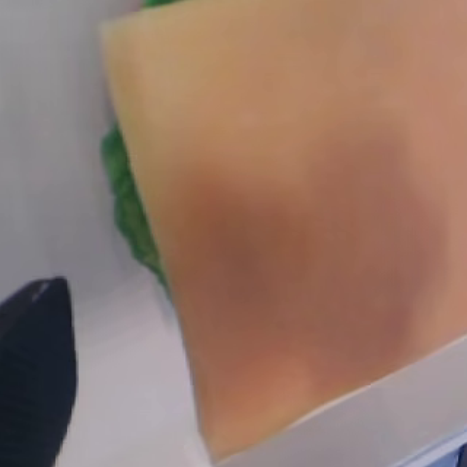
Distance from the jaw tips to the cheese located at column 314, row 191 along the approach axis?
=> 0.022 metres
